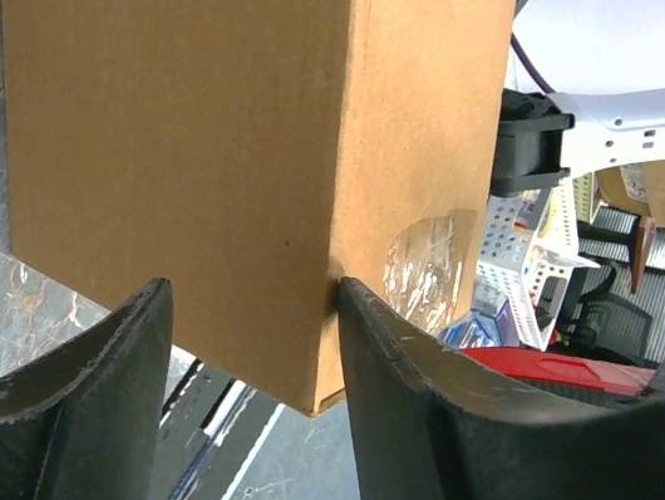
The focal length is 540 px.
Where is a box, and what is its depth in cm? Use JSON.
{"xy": [256, 58], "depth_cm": 14.7}
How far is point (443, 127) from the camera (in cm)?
17.9
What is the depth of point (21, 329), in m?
0.29
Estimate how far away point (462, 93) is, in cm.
18.5
